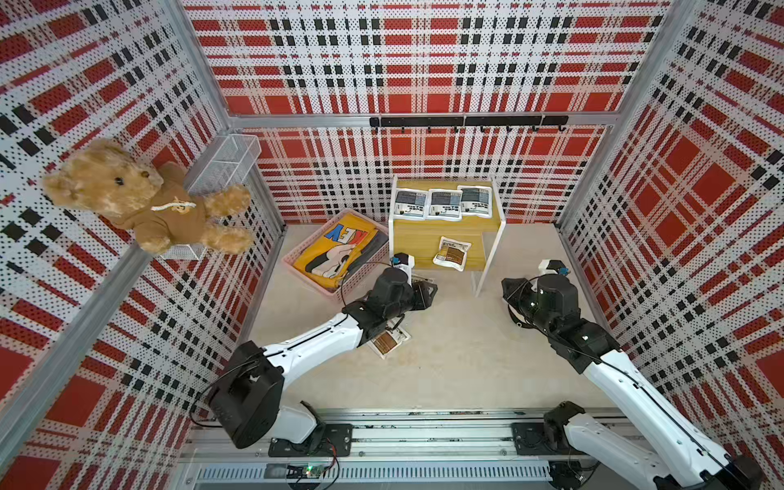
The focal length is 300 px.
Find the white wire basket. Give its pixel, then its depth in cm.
(231, 158), 90.0 cm
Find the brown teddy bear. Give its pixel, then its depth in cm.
(103, 176), 49.1 cm
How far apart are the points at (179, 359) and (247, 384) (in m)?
0.40
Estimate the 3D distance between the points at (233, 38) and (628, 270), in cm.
128.3
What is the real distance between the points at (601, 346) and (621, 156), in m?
0.72
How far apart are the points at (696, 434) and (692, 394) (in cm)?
41.7
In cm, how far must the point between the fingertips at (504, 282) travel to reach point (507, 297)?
11.6
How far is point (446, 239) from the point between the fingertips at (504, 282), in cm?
26.0
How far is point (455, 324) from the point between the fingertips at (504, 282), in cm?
26.7
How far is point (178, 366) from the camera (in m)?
0.73
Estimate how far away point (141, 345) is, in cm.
63.1
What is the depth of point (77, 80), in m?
0.52
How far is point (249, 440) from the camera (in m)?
0.43
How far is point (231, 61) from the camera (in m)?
0.81
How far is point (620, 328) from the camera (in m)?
0.96
